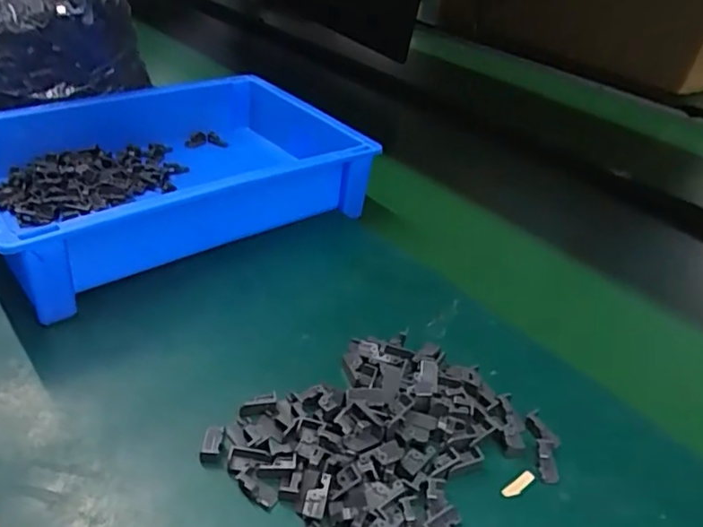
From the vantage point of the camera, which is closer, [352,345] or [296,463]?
[296,463]

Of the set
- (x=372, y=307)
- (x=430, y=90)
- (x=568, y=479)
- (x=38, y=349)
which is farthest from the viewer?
(x=430, y=90)

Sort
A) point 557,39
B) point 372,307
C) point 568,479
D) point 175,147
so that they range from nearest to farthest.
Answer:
point 568,479 → point 372,307 → point 175,147 → point 557,39

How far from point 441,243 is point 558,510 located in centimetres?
28.6

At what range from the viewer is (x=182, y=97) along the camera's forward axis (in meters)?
0.544

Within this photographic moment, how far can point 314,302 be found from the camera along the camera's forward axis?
42.4 cm

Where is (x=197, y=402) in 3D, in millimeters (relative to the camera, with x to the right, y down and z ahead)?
(-95, 86, 355)

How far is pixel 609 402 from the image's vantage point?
376 millimetres

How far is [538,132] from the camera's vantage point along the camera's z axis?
2.366 feet

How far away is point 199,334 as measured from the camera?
396 mm

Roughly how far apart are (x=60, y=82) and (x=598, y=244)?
54.0 centimetres

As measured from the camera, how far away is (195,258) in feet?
1.429

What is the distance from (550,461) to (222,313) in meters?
0.228

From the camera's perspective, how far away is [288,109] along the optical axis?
1.867 ft

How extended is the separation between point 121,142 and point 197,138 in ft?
0.251

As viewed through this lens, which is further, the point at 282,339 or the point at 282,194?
the point at 282,194

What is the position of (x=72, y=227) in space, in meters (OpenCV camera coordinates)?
(-0.169, -0.022, 0.346)

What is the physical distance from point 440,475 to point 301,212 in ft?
0.828

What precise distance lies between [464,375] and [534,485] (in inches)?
2.91

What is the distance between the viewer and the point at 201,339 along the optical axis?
1.294 ft

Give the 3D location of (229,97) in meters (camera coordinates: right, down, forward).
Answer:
(-0.124, -0.168, 0.584)

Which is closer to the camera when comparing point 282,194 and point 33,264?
point 33,264

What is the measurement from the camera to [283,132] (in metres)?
0.590
